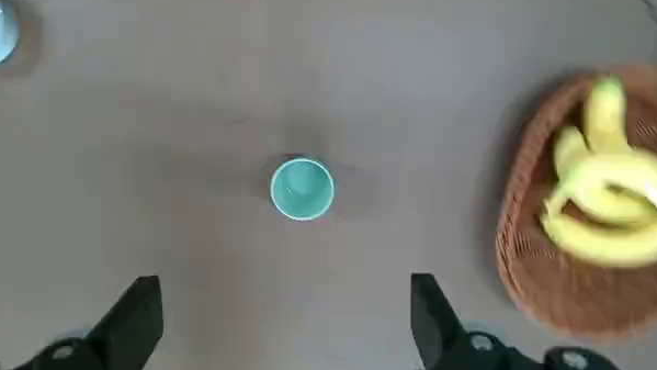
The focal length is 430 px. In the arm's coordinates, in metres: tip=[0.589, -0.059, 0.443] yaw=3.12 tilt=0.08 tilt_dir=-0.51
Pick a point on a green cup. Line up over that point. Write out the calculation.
Green cup: at (303, 189)
Going straight down, the gripper lands at: (331, 142)
Error right in the image ≈ -0.040 m
Error up in the image ≈ -0.065 m
Image right, in the arm's axes = (cos(yaw), sin(yaw)) = (cos(3.12), sin(3.12)) = (-1.000, 0.022)
Image up, in the arm's axes = (-sin(yaw), cos(yaw)) = (-0.022, -1.000)
Move = error right × image right + error up × image up = -0.040 × (-1.000, 0.022) + (-0.065) × (-0.022, -1.000) = (0.041, 0.064) m
Goal = tip + move = (0.589, -0.059) + (0.041, 0.064) = (0.630, 0.005) m
Length of the move = √(0.041² + 0.064²) = 0.076 m
Lined up before moving (within 0.02 m)? 0.076 ≥ 0.02, so no
